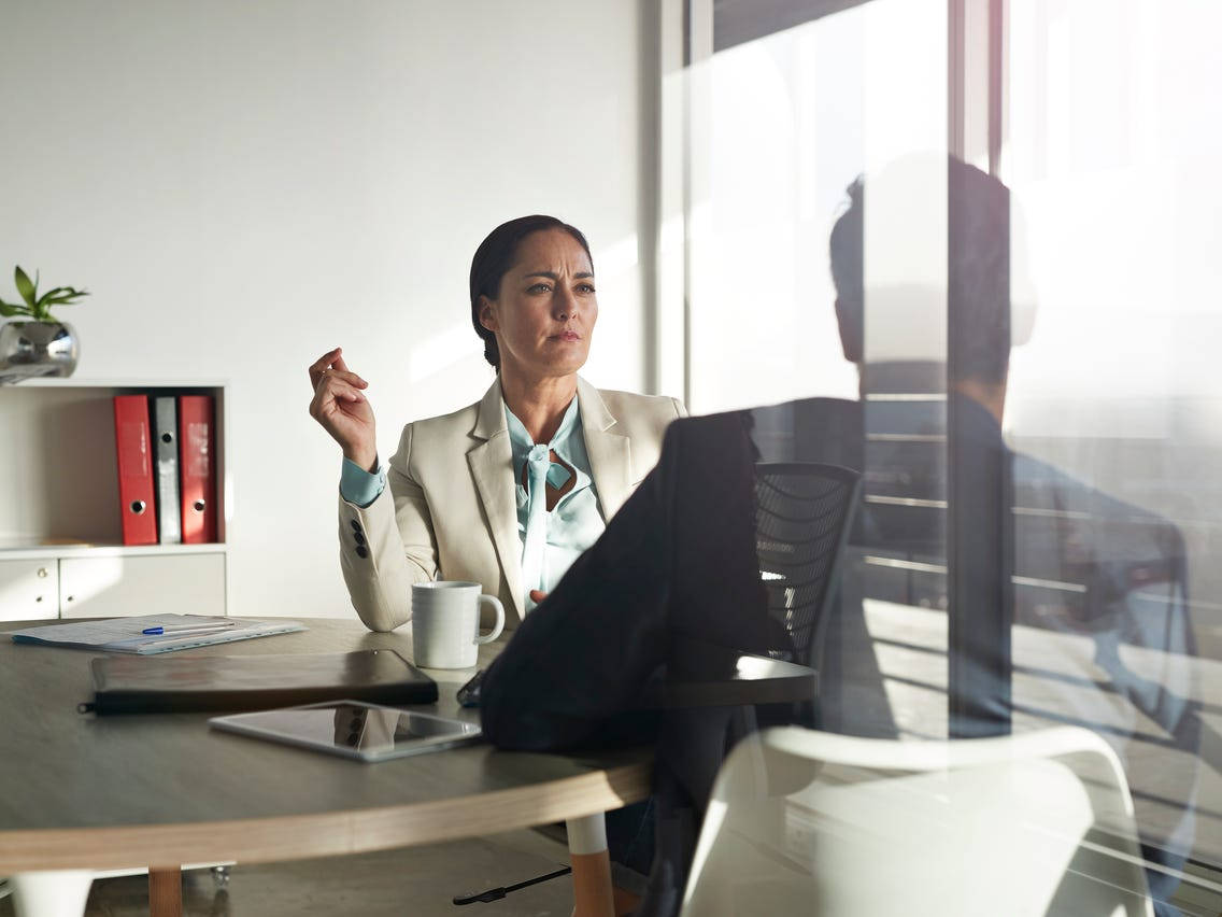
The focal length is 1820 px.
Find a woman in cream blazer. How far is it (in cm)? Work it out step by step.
Location: (472, 443)
Edges: (361, 620), (593, 276)
Size in the image = sqrt((593 - 361)^2 + (620 - 276)^2) = 415 px
Actual size ≈ 62.5 cm
Depth = focal length * actual size / size in the image = 1820 * 62.5 / 415 = 274.1 cm
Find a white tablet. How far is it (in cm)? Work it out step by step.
Location: (352, 730)
Edges: (208, 720), (479, 735)
Size in the image = sqrt((479 - 208)^2 + (735 - 720)^2) = 271 px
Actual size ≈ 26.2 cm
Depth = focal length * actual size / size in the image = 1820 * 26.2 / 271 = 176.0 cm
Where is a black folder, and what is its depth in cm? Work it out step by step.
Location: (253, 681)
Edges: (95, 686), (431, 679)
Size in the image = sqrt((431 - 95)^2 + (686 - 679)^2) = 336 px
Actual size ≈ 35.4 cm
Depth = focal length * actual size / size in the image = 1820 * 35.4 / 336 = 191.8 cm
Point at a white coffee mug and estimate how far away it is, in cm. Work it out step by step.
Location: (450, 623)
Edges: (424, 667), (474, 583)
Size in the image = sqrt((474 - 424)^2 + (667 - 583)^2) = 98 px
Actual size ≈ 11.2 cm
Depth = focal length * actual size / size in the image = 1820 * 11.2 / 98 = 208.0 cm
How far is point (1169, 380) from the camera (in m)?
1.25
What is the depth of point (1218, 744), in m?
1.23
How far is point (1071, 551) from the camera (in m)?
1.28
